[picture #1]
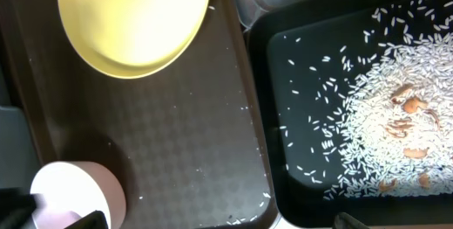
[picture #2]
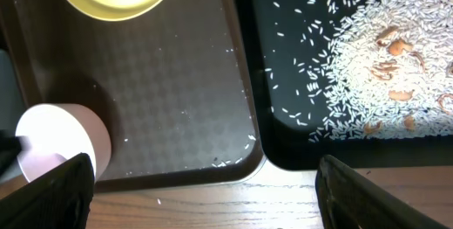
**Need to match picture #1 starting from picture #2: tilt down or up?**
up

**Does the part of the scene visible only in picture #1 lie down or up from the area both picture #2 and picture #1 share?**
up

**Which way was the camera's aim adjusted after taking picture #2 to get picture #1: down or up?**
up

